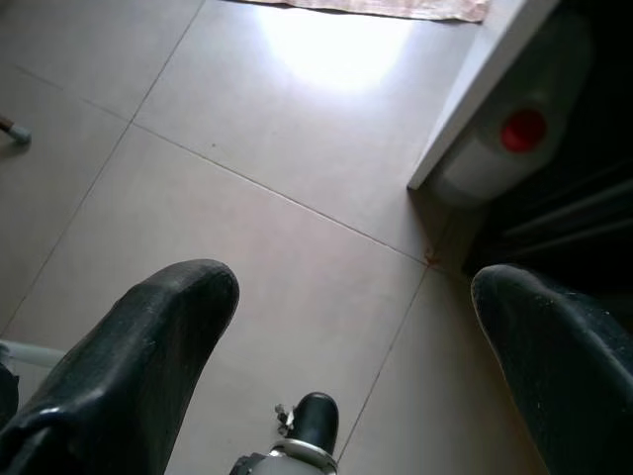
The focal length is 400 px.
Locate the red cap and estimate the distance from the camera (inches). Not visible? Then just say not visible.
Answer: (524,130), 16.7 in
Tell me which of point (20,328) and point (176,396) sits nearer to the lens.
Answer: point (176,396)
Work out how far point (380,81) is from the camera's viewpoint. Report lengths in inches.
Answer: 27.5
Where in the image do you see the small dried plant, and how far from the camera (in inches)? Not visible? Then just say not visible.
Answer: not visible
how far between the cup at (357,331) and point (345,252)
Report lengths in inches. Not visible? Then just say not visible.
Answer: not visible
